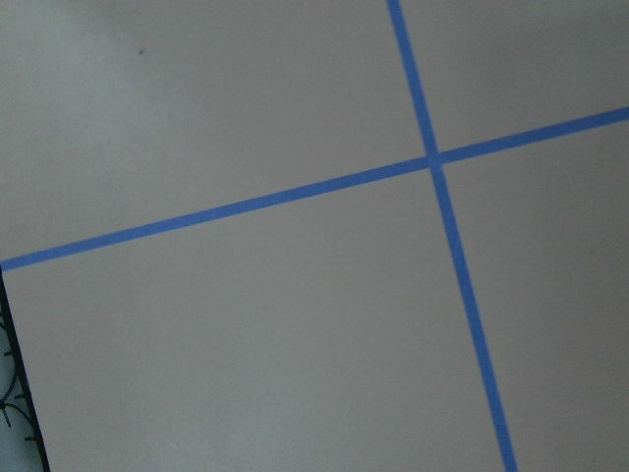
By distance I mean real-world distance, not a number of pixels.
How far are the spot at pixel 32,281 and the spot at pixel 370,444 from each other?
Answer:
~31.6 cm
How far is the spot at pixel 261,324 from where the picture was taken?
Answer:
It's about 38.6 cm away.
I want to know how far the spot at pixel 407,360 is from the camera.
Answer:
Somewhere near 37.2 cm.
Estimate the distance between the camera and the spot at pixel 32,281.
Answer:
It's about 41.0 cm away.
Is the spot at pixel 168,109 more than 70 cm from where the picture was taken? Answer yes or no.
Answer:
no
How far does the camera sit from the spot at pixel 130,318?
Answer:
The depth is 39.9 cm.
From where this photo was taken, how far away is the spot at pixel 370,444?
Answer:
I'd say 37.6 cm.
